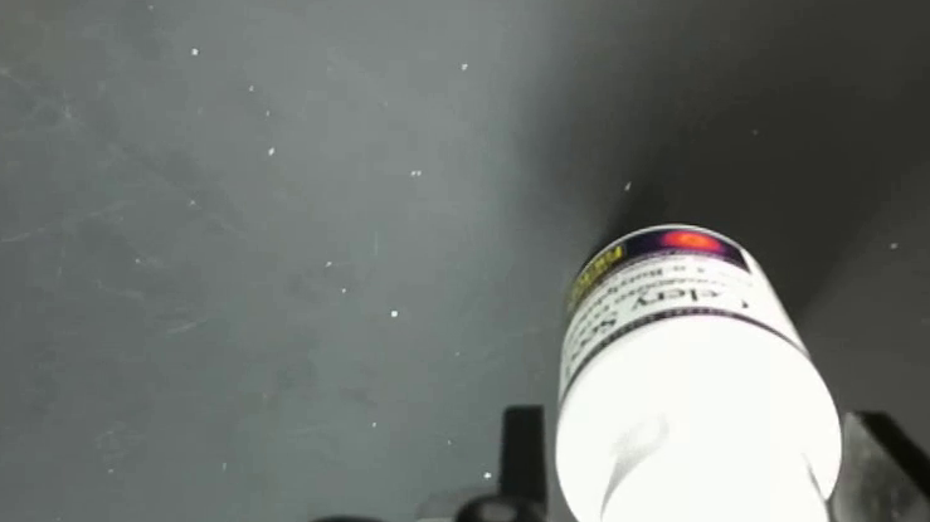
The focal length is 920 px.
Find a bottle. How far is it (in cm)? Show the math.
Pixel: (686, 386)
Opposite edges: (565, 499), (812, 364)
Size in the image = sqrt((812 - 565)^2 + (499 - 364)^2) = 281 px
Real size: about 5.4 cm
Depth = focal length * real size / size in the image = 920 * 5.4 / 281 = 17.7 cm
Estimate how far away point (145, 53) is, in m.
0.228
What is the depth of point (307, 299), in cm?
25.4
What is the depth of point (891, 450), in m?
0.146
